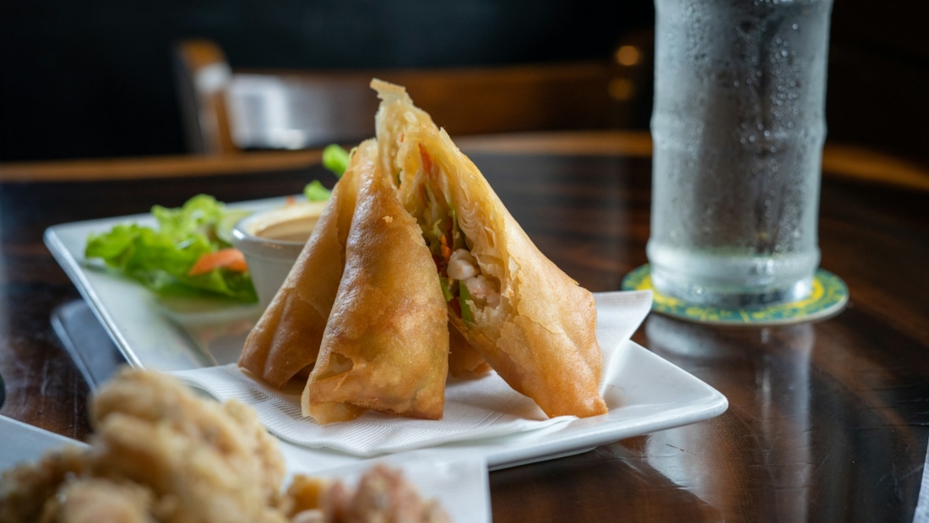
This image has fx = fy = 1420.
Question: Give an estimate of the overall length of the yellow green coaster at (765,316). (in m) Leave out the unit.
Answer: 0.103

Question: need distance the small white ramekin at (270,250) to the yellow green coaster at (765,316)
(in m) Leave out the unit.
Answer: 0.225

